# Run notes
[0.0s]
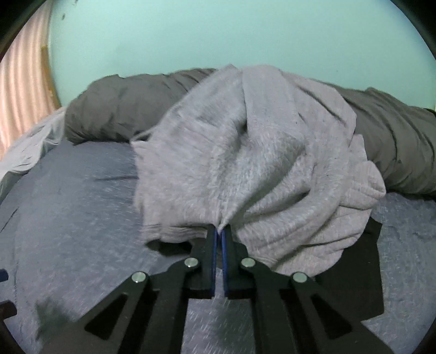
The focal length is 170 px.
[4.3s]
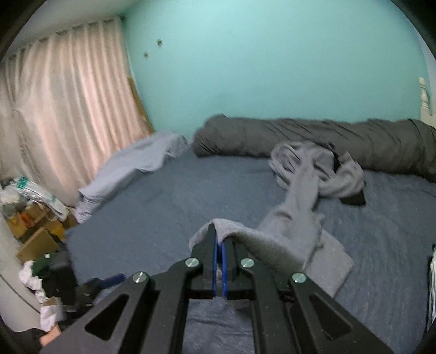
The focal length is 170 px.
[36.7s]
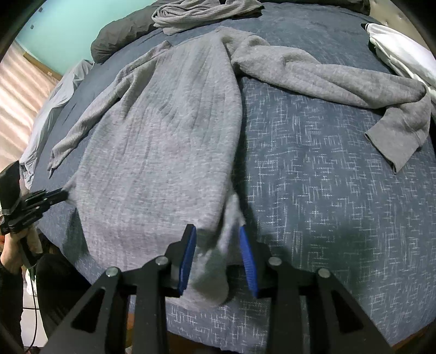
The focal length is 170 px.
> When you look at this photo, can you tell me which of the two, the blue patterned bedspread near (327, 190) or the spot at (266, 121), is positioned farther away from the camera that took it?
the spot at (266, 121)
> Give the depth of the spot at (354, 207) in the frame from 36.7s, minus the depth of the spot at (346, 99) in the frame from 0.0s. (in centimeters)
-16 centimeters
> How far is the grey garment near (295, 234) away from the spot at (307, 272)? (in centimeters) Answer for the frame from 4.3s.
12 centimeters
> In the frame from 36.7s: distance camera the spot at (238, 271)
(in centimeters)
15 centimeters
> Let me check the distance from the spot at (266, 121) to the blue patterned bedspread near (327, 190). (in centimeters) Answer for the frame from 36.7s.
12 centimeters
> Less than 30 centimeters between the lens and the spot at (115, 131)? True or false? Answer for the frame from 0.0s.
false
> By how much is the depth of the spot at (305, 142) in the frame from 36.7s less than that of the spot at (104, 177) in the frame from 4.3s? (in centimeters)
86 centimeters
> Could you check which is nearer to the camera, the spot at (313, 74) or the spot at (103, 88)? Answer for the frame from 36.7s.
the spot at (313, 74)
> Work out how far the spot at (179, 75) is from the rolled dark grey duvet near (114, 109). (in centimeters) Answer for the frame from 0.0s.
24 centimeters
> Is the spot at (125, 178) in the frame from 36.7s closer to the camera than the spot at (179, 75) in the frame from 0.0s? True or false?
true
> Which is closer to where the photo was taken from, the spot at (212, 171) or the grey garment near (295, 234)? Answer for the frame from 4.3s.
the grey garment near (295, 234)
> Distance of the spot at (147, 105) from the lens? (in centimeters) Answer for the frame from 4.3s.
172 centimeters
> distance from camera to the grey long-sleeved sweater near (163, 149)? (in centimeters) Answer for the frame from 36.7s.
21 centimeters
